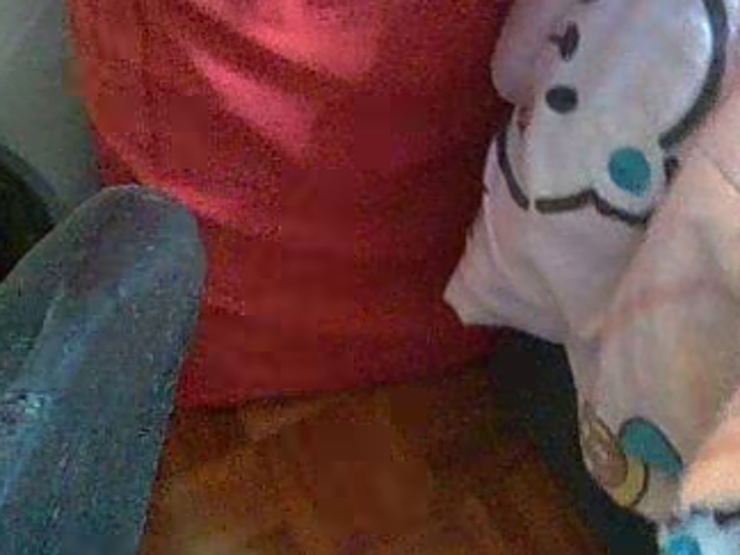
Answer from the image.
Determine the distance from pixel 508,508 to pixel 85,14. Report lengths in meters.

0.511 m.

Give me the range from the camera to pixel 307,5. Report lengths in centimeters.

49.0 cm.

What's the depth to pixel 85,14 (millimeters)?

505 mm.

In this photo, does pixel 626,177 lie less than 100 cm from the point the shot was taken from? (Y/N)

Y.

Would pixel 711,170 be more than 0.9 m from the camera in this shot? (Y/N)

N.

